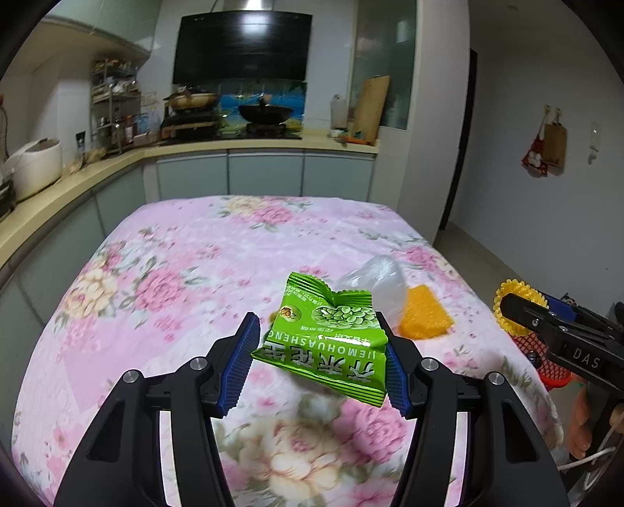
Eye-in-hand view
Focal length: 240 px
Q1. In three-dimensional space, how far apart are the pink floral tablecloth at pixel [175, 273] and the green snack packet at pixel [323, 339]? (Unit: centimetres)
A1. Approx. 28.4 centimetres.

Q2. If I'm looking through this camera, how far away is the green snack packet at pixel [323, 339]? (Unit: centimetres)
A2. Approx. 9.1 centimetres.

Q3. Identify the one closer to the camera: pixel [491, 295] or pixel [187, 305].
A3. Pixel [187, 305].

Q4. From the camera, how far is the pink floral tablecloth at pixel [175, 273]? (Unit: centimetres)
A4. Approx. 29.7 centimetres.

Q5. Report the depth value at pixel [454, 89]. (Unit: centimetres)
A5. Approx. 74.2 centimetres.

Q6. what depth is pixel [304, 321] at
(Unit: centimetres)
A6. Approx. 10.1 centimetres.

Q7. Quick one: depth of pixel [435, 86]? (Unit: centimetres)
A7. Approx. 73.2 centimetres.

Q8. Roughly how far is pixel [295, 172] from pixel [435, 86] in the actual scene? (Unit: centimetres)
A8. Approx. 79.1 centimetres.

